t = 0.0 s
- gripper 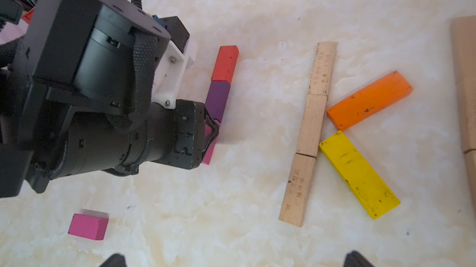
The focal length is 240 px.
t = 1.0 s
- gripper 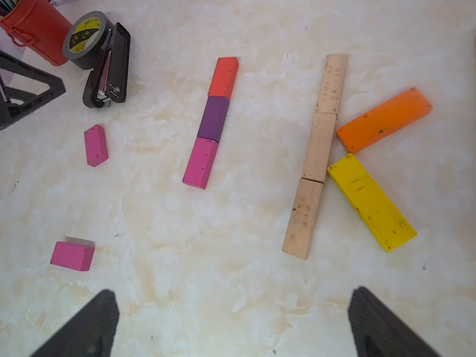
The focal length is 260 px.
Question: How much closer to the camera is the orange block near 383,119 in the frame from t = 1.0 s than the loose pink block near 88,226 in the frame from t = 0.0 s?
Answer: 0.086 meters

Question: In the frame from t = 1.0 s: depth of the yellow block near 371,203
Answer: 0.249 meters

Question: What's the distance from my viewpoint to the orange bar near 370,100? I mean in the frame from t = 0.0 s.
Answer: 0.278 meters

